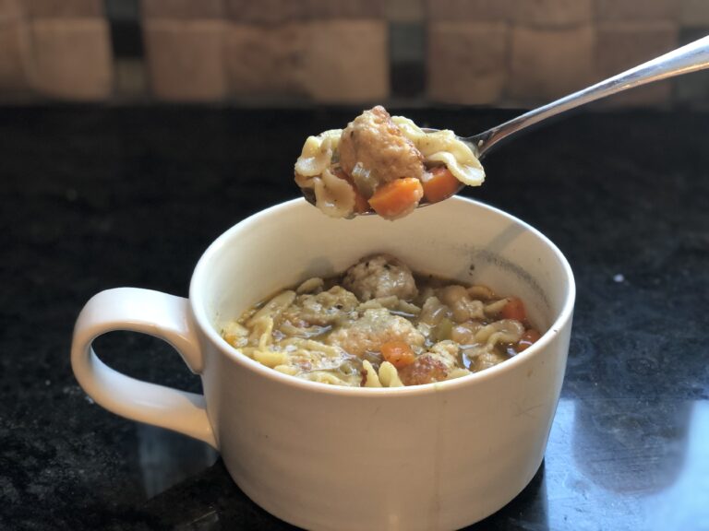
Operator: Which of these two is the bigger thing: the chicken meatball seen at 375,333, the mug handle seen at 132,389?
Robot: mug handle
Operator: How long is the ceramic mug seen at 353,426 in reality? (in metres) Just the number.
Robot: 0.143
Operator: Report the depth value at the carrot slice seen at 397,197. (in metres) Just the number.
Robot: 0.472
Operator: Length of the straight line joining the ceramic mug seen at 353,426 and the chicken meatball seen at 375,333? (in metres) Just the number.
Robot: 0.075
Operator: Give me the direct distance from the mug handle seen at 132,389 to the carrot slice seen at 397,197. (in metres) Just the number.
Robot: 0.102
